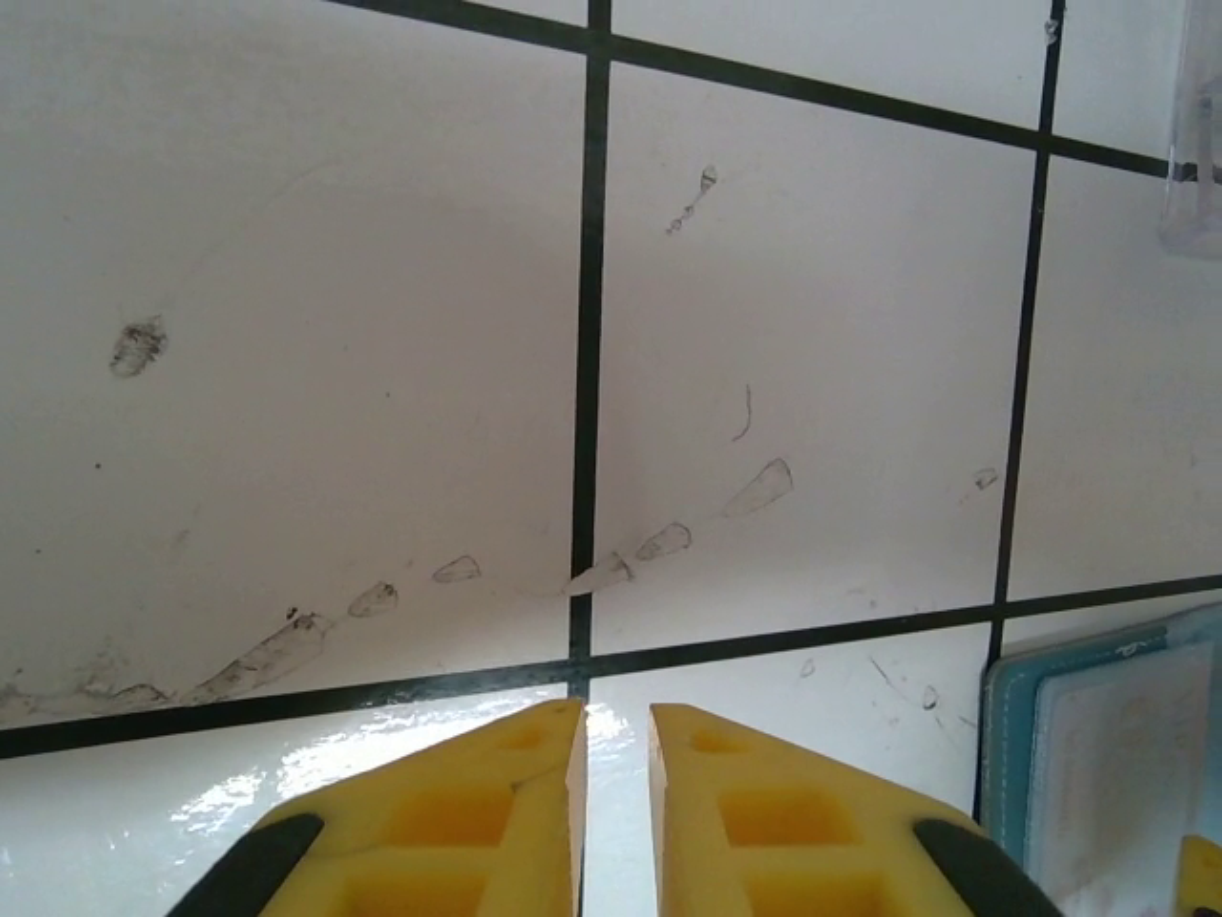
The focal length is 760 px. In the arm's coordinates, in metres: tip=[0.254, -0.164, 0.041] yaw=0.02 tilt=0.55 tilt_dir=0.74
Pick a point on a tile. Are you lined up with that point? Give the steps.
Tile: pixel (837, 291)
Going straight down, the gripper lands at: (531, 651)
Error right in the image: about 0.058 m
Error up in the image: about 0.060 m
Image right, in the arm's axes = (cos(yaw), sin(yaw)) = (cos(0.02), sin(0.02)) = (1.000, 0.020)
Image up, in the arm's axes = (-sin(yaw), cos(yaw)) = (-0.020, 1.000)
Move = error right * image right + error up * image up = 0.058 * (1.000, 0.020) + 0.060 * (-0.020, 1.000) = (0.057, 0.061) m
Goal = tip + move = (0.254, -0.164) + (0.057, 0.061) = (0.311, -0.103) m
Distance to move = sqrt(0.057^2 + 0.061^2) = 0.083 m
Lined up (within 0.02 m)? 0.083 >= 0.02, so no
